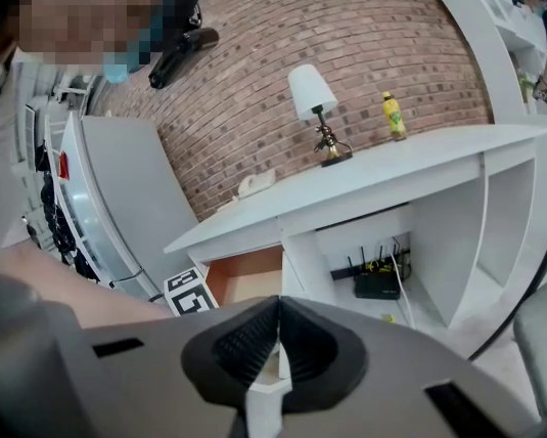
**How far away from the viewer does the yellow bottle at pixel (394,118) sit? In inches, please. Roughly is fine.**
About 18 inches.

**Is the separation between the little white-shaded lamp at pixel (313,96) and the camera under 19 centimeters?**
No.

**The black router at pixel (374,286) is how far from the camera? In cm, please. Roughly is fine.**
About 73 centimeters.

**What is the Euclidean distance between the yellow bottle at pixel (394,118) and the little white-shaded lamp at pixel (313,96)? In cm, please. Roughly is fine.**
About 35 centimeters.

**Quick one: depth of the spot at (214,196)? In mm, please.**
About 987 millimeters.

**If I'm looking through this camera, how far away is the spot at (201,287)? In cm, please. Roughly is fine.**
About 22 centimeters.

